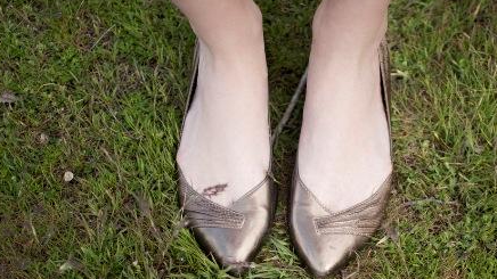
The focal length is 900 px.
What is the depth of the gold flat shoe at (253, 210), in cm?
76.2
